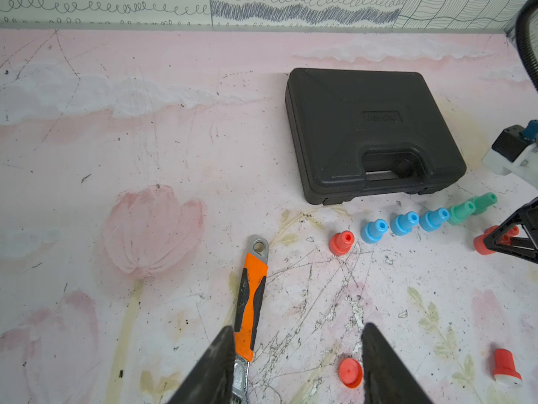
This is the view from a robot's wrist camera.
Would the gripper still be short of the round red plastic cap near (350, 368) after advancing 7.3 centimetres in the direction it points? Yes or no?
Yes
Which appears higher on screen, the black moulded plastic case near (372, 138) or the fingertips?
The black moulded plastic case near (372, 138)
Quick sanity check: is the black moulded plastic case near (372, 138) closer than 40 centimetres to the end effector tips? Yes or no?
Yes
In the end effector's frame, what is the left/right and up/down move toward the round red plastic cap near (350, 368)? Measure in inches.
Right by 2.2 inches; down by 7.8 inches
